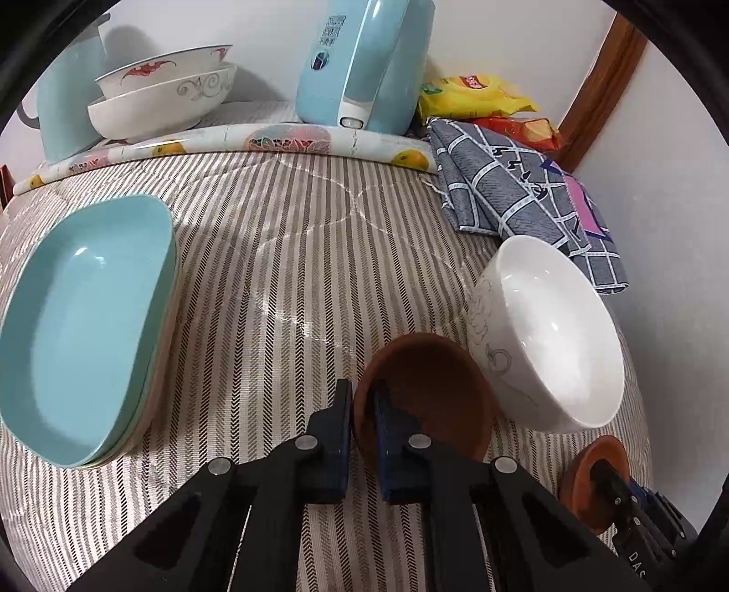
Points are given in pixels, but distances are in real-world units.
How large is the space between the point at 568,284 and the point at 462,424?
0.423 feet

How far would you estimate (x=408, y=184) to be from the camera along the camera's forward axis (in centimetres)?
25.0

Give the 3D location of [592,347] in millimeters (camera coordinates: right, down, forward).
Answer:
(161, 21, 146)

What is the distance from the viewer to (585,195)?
0.863 ft

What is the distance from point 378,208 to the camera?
219mm

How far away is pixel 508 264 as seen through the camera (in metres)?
0.15

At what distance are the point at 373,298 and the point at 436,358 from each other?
5.8 centimetres

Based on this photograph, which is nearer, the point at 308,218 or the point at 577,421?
the point at 577,421

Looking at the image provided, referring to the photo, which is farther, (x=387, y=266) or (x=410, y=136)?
(x=410, y=136)

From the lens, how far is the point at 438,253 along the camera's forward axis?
0.683ft

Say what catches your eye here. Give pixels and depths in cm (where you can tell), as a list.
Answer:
- electric kettle (360, 64)
- striped quilted cover (292, 273): 16.7 cm

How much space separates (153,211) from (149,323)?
2.73 inches

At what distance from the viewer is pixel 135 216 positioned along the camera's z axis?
0.371 ft

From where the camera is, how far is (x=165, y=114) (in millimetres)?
171

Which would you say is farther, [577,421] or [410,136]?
[410,136]

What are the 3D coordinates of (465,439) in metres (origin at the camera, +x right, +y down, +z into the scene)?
(0.051, 0.060, 0.120)

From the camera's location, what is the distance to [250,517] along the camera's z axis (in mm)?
48

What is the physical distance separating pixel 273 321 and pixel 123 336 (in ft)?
0.28
